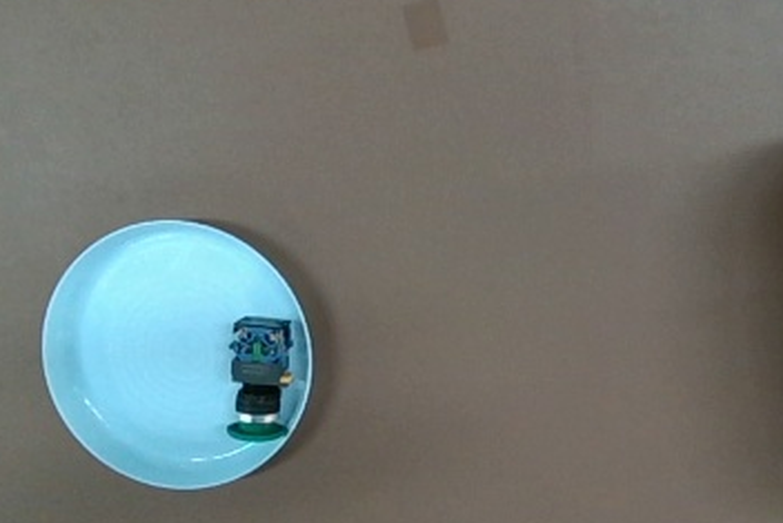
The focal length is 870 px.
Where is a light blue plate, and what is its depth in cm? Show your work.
Location: (143, 312)
Edges: (176, 221), (176, 488)
Span in pixels = 488 − 221 = 267 px
Physical span ≈ 18.4 cm
Distance = focal length × physical span ÷ span in pixels = 870 × 18.4 ÷ 267 = 60.0 cm
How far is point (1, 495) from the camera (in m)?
0.619
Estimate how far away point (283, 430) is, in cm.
57.2
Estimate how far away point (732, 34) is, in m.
0.545
